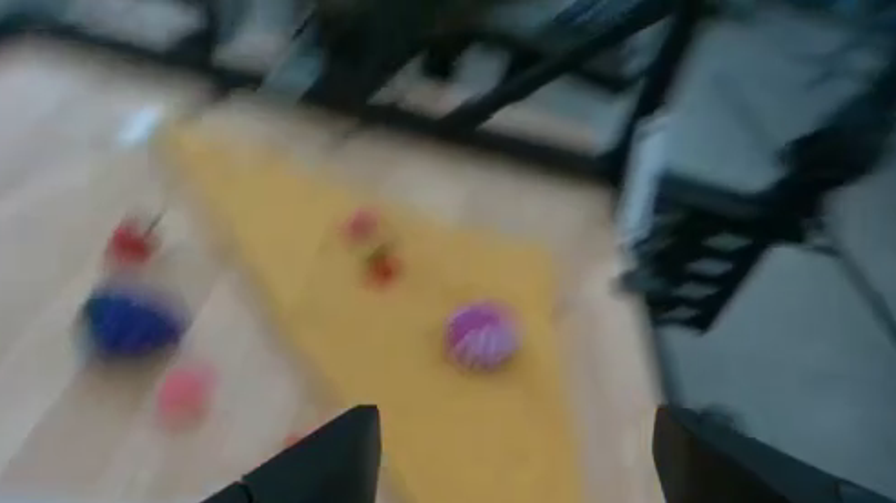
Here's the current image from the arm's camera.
Prompt: Not the length, the width: how wide is the pink ball at (483,330), in inches? Reply in plain English.
Response: For the pink ball at (483,330), the width is 2.1 in.

